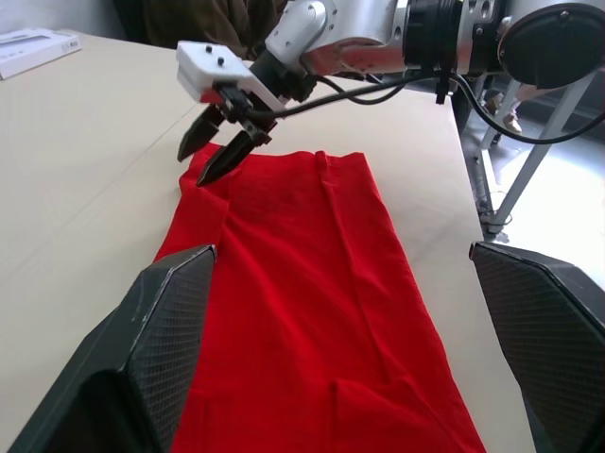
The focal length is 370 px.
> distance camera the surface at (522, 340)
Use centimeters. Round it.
8
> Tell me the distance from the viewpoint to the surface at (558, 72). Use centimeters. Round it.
26
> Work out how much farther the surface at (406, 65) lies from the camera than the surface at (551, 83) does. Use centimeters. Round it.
4
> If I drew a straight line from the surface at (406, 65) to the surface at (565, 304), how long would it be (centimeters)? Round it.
28
